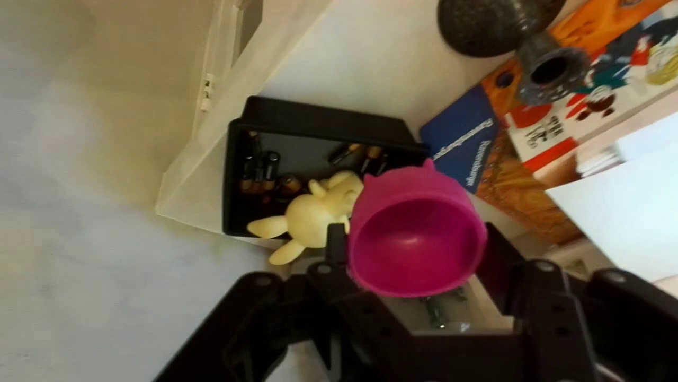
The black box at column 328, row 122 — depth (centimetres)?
Approximately 31.7 cm
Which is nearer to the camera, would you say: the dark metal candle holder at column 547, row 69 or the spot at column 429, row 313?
The dark metal candle holder at column 547, row 69
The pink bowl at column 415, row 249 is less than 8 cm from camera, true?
No
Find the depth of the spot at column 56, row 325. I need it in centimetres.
Approximately 34.3 cm
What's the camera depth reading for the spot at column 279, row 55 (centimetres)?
Approximately 30.8 cm
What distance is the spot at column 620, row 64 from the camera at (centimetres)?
Approximately 24.3 cm
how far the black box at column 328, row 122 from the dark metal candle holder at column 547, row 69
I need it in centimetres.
Approximately 15.9 cm
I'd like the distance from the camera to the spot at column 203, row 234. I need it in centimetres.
Approximately 49.3 cm
